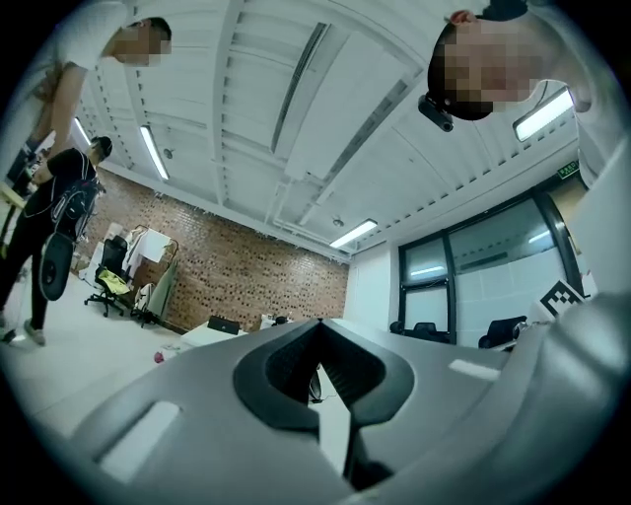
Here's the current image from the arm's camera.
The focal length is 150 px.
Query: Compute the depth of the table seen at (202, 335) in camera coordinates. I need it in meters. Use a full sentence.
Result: Looking through the camera, the table seen at (202, 335) is about 0.71m away.
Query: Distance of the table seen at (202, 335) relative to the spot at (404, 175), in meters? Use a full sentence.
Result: The direct distance between the spot at (404, 175) and the table seen at (202, 335) works out to 2.58m.
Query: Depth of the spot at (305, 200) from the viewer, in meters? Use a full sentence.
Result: The camera's distance to the spot at (305, 200) comes out to 2.54m.
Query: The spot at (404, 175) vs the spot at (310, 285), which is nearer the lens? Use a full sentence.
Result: Measured from the camera, the closer of the spot at (404, 175) and the spot at (310, 285) is the spot at (404, 175).
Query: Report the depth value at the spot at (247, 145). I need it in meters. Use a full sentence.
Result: The camera's distance to the spot at (247, 145) comes out to 1.65m.
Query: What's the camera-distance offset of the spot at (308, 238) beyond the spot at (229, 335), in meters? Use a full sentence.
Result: In this image, the spot at (308, 238) is behind the spot at (229, 335) by roughly 2.59m.
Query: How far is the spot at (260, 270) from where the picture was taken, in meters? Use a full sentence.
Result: The range from the camera to the spot at (260, 270) is 2.81m.
